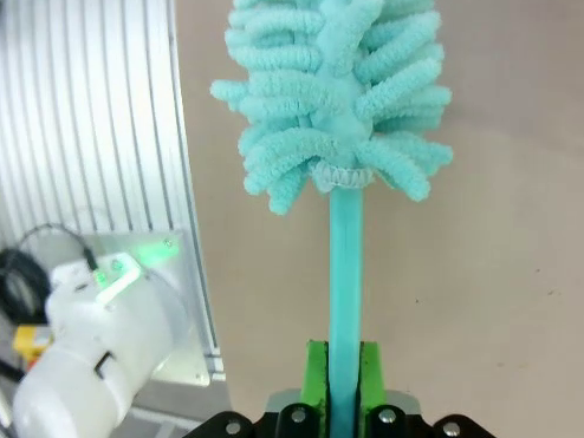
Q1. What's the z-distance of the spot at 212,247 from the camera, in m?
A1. 0.348m from the camera.

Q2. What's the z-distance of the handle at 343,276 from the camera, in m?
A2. 0.118m from the camera.

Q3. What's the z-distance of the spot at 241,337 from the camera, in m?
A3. 0.376m from the camera.

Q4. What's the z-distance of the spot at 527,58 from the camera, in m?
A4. 0.251m from the camera.

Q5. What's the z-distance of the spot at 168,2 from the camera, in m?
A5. 0.417m from the camera.

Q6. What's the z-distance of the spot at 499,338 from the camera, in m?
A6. 0.330m from the camera.

